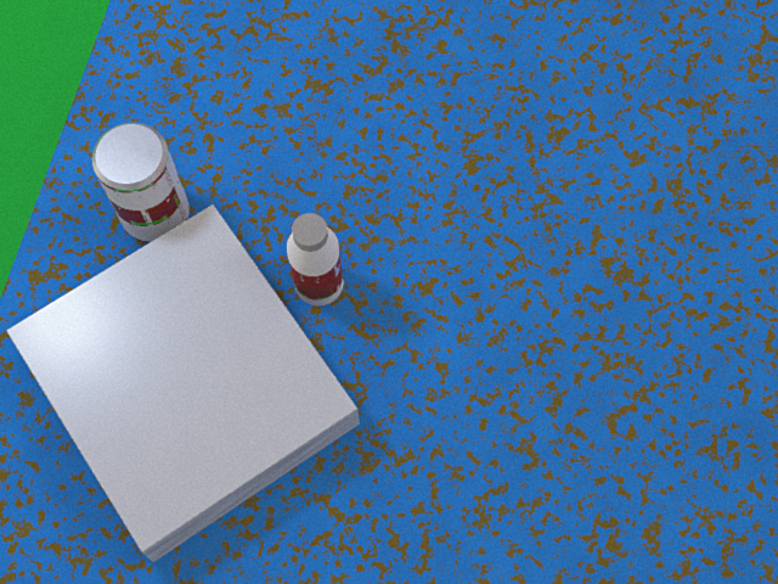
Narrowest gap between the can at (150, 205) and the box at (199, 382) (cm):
1.4
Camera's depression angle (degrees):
69
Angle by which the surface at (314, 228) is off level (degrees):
0
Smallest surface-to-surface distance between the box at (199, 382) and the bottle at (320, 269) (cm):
2.2
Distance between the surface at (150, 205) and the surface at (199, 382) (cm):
16.5
